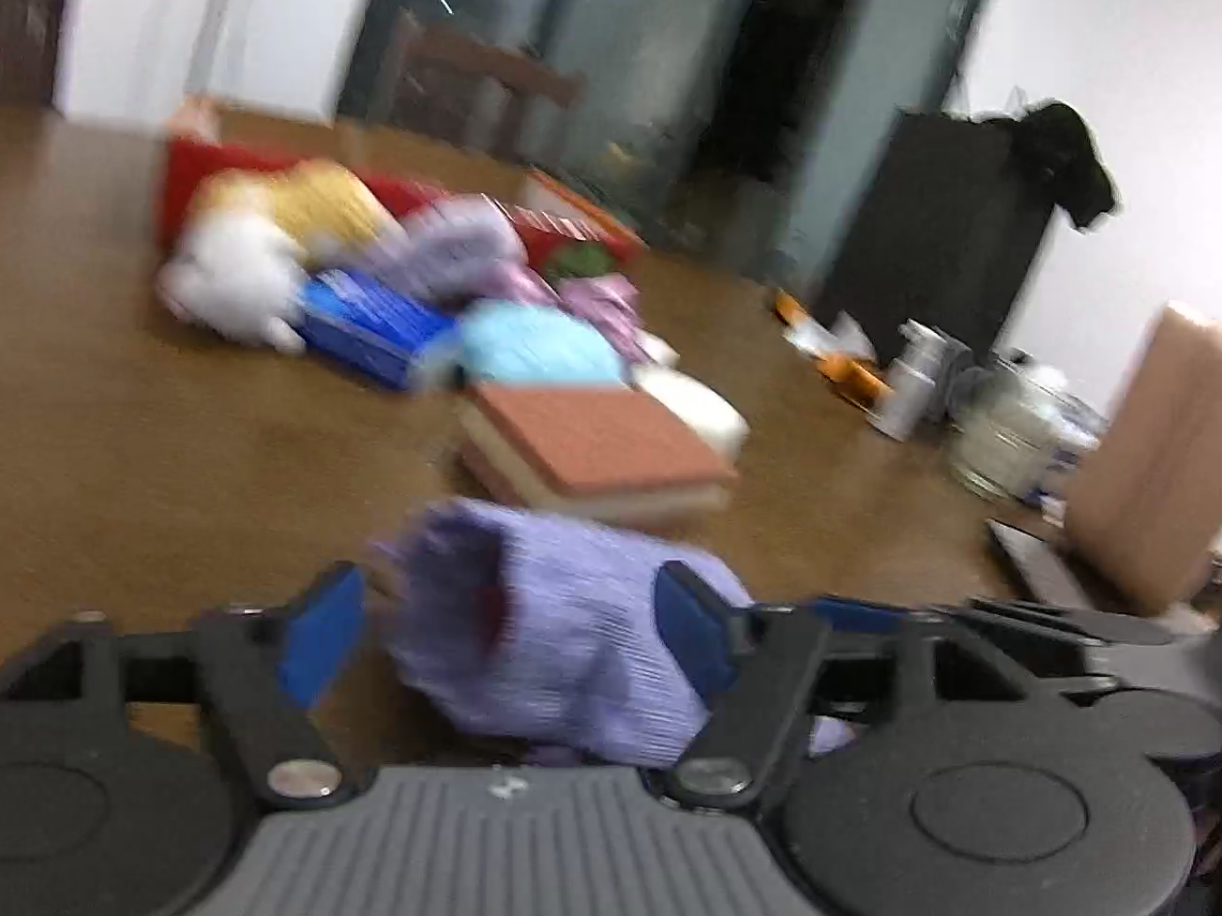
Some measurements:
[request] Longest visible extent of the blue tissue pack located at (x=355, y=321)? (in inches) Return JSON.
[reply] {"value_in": 3.2}
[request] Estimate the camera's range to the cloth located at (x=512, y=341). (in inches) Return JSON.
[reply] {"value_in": 13.5}
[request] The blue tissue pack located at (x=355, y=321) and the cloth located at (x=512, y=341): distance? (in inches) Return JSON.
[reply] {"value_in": 3.0}
